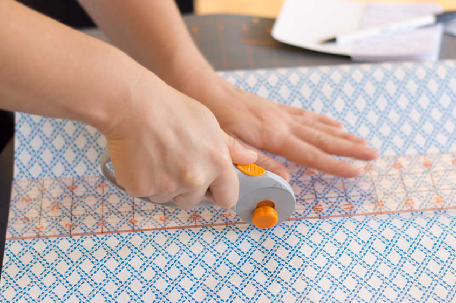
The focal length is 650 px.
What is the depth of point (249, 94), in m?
0.62
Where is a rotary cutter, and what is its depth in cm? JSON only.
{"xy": [251, 200], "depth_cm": 51.9}
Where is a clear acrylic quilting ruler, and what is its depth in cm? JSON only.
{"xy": [308, 187], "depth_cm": 56.8}
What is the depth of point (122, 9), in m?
0.59
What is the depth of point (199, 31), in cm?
73.1
